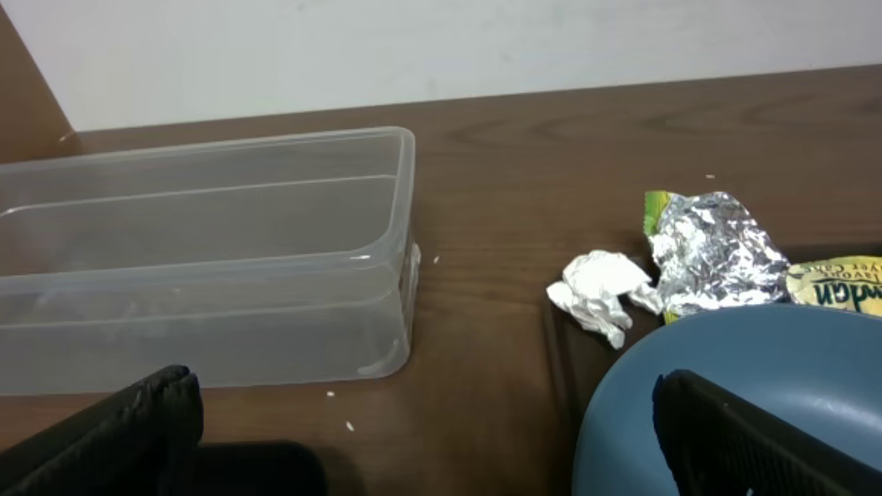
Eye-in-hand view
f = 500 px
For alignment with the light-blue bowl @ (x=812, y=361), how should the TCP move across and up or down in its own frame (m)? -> 0.175 m right, 0.081 m down
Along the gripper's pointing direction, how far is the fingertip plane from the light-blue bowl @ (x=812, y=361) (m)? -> 0.100 m
